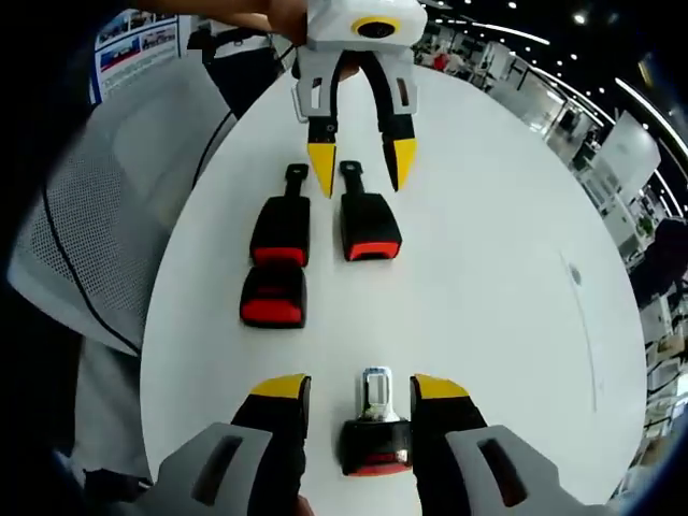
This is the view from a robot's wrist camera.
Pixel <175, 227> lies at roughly 21 centimeters from the camera.
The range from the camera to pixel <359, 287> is 21 centimeters.
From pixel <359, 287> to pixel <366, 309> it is 2 centimeters.
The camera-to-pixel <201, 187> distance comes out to 25 centimeters.
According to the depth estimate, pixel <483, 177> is 34 centimeters from the camera.
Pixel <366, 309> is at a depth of 20 centimeters.
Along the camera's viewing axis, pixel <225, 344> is 16 centimeters out.
